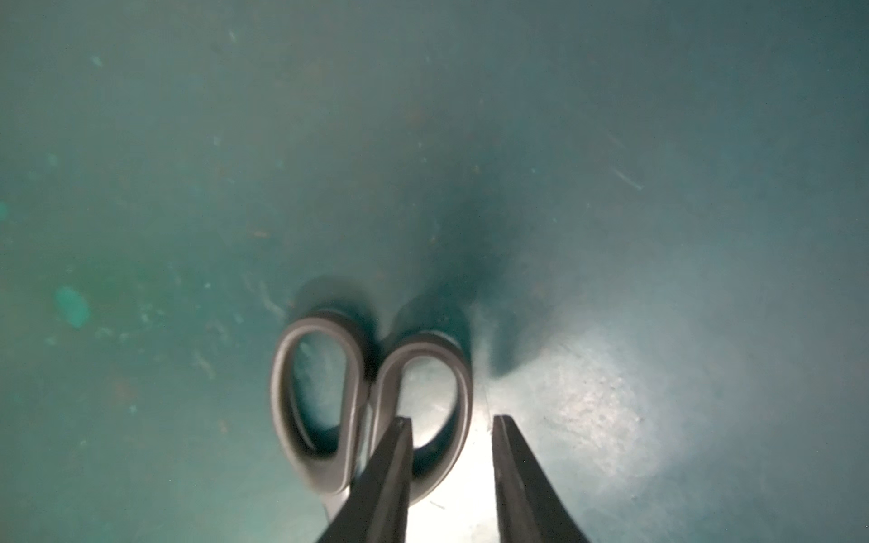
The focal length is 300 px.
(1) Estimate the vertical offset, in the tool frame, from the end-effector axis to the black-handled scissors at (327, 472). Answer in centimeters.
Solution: down by 2.7
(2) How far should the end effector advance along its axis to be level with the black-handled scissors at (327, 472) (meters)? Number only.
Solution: 0.009
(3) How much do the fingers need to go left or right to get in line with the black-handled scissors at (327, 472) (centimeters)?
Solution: left by 4.5
